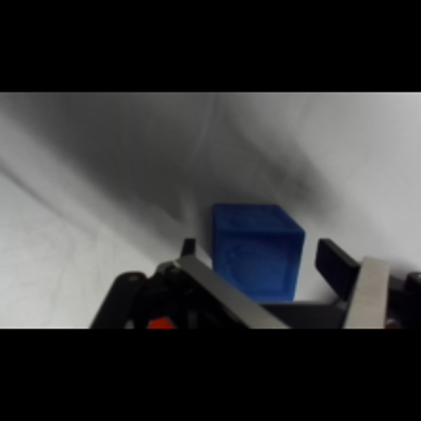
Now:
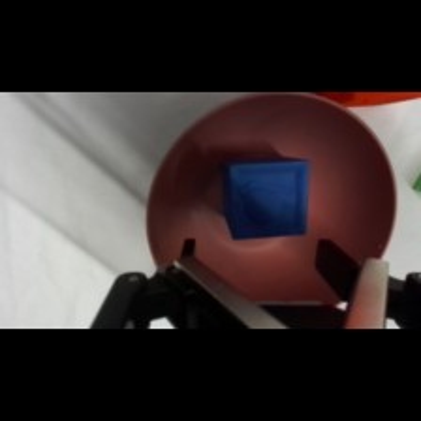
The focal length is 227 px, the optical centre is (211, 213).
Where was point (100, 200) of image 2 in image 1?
out of view
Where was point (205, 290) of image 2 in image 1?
on the gripper
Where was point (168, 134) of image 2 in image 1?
out of view
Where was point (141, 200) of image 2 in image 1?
out of view
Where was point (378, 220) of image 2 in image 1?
out of view
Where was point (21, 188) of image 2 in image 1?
out of view
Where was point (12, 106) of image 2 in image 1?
out of view
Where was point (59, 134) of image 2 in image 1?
out of view
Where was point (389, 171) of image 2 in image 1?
out of view
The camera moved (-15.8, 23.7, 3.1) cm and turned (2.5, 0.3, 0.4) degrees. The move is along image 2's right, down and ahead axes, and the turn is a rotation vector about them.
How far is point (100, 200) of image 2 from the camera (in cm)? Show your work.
Match in image 1: out of view, so can't triangulate
Depth by eye ≈ 20.6 cm
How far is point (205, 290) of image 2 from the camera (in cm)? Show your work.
Match in image 1: it moves with the camera, so can't triangulate
Depth by eye ≈ 8.9 cm
